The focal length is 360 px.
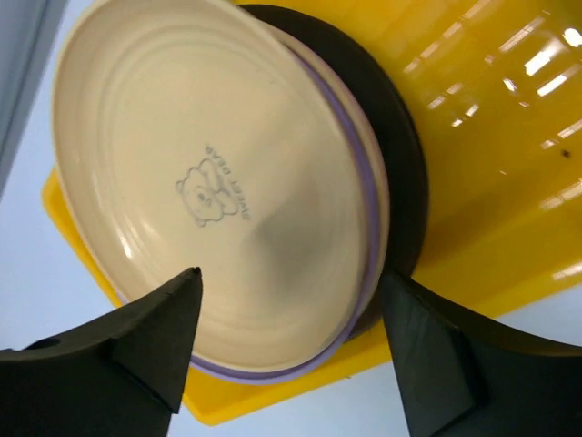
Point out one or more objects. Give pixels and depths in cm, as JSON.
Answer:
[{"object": "pale yellow-orange plate", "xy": [218, 191], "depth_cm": 19.5}, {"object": "yellow plastic bin", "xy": [491, 155], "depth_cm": 19.8}, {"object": "lavender plate", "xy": [372, 218], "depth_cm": 15.4}]

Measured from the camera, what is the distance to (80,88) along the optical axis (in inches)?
7.99

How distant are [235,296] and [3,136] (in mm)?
392

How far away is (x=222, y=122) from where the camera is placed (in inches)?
7.08

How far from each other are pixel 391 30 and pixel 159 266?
20.0 centimetres

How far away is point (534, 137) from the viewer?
0.186 m

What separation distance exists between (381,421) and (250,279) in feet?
0.600

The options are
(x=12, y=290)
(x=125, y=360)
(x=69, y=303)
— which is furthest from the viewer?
(x=12, y=290)

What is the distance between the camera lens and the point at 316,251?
175mm

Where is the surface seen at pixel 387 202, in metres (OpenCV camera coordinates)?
(0.041, -0.009, 0.163)

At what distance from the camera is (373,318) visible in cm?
20.8

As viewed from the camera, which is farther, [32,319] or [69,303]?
[32,319]

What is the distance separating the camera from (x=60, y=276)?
44.8cm

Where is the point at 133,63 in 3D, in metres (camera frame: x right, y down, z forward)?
(-0.088, -0.085, 0.189)

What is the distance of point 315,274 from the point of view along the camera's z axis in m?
0.179

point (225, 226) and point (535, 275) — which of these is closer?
point (535, 275)

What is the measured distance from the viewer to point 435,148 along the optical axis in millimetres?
210
